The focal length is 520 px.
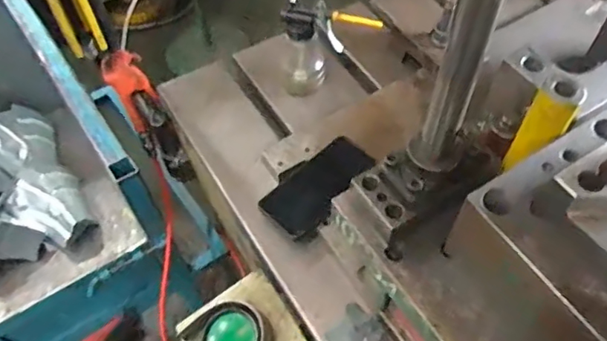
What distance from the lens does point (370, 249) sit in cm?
54.5

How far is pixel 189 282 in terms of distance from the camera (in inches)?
44.23

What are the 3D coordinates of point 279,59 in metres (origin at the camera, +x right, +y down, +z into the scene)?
(-0.036, -0.178, 0.841)

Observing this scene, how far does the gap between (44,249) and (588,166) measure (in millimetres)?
1096

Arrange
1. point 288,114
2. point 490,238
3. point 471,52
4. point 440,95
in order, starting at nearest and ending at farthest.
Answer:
1. point 471,52
2. point 440,95
3. point 490,238
4. point 288,114

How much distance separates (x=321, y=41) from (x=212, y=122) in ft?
0.686

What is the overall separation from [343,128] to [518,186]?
0.345 metres

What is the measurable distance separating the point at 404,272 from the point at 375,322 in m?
0.113

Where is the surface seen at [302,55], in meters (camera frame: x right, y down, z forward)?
(-0.001, -0.179, 0.815)

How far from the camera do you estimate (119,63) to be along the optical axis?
0.861m

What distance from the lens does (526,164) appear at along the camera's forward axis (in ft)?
1.520

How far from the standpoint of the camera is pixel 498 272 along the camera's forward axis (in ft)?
1.565

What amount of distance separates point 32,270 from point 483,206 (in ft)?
3.369

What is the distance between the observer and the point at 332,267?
66.0cm

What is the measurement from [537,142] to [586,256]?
13.2cm

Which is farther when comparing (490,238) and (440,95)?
(490,238)

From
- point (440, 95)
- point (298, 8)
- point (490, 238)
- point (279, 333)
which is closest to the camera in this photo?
point (440, 95)

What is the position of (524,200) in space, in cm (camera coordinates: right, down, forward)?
(19.4, 2.7, 44.1)

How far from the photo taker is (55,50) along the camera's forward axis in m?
0.970

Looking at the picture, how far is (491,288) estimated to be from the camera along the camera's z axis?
0.477 metres

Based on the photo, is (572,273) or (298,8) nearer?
(572,273)

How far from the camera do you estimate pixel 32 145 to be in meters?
1.248

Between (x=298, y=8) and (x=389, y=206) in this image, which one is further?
(x=298, y=8)
